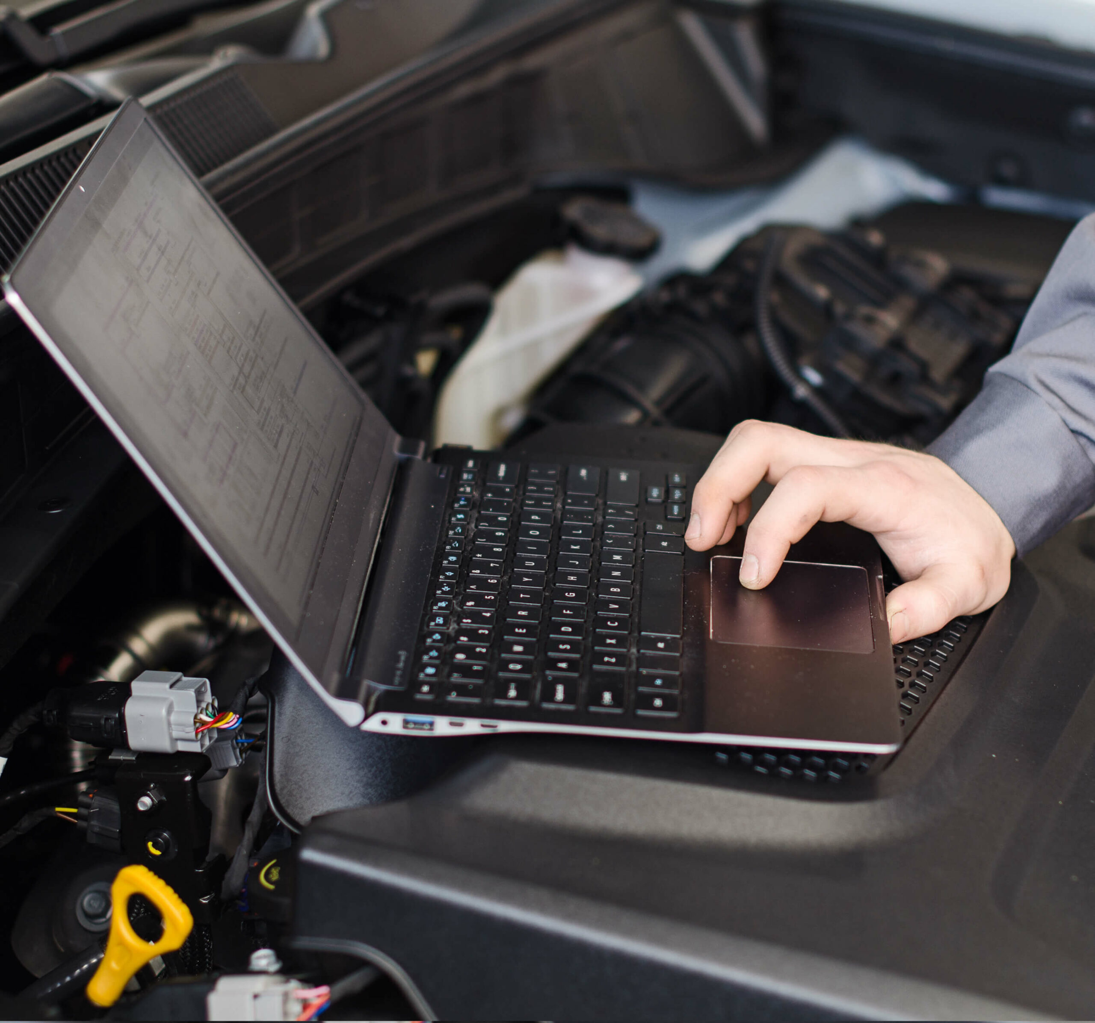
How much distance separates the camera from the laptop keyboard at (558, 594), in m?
~0.634 m

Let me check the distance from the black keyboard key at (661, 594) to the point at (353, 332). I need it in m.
~0.311 m

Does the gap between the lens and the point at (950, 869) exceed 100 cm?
no

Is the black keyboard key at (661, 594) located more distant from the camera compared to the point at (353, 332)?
no

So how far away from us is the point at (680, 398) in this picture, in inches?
~34.1 in

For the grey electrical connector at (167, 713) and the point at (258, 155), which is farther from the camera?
the point at (258, 155)

